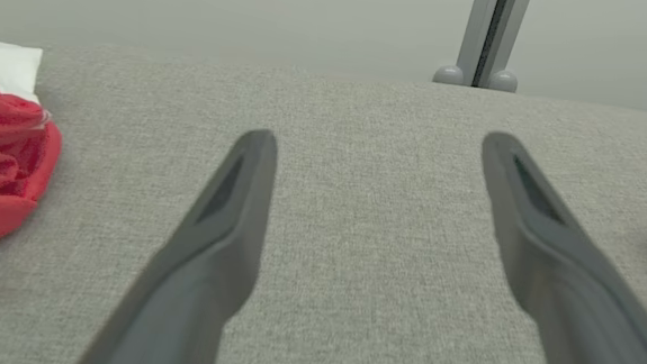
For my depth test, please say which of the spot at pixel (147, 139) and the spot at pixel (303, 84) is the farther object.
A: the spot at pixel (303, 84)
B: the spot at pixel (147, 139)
A: the spot at pixel (303, 84)
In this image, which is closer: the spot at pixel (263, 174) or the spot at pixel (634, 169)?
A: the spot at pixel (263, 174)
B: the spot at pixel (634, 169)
A: the spot at pixel (263, 174)
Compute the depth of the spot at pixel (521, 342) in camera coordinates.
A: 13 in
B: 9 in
B: 9 in
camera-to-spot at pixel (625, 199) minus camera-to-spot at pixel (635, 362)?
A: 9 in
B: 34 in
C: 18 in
A: 9 in
